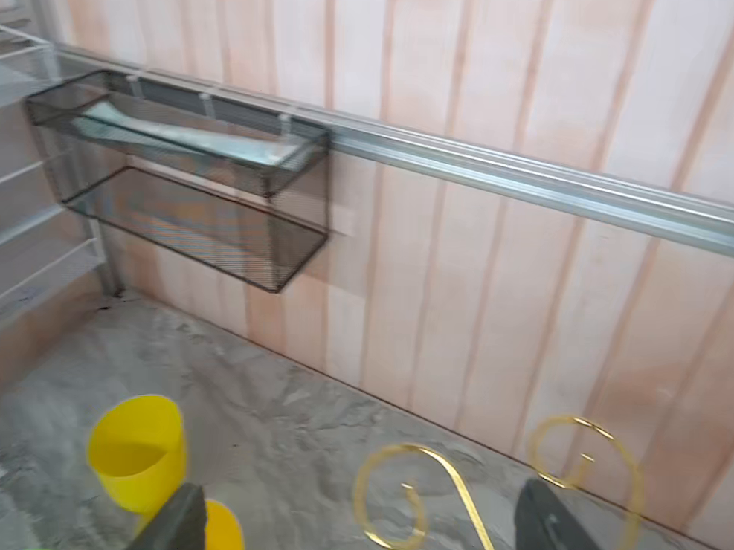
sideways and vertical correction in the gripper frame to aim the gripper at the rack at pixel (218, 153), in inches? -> The sideways and vertical offset from the gripper's axis to the rack at pixel (218, 153) is 5.1 in to the left and 2.8 in down.
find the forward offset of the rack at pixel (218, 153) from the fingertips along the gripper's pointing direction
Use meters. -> Ignoring sideways offset, the rack at pixel (218, 153) is ahead of the fingertips along the approach axis by 0.396 m.
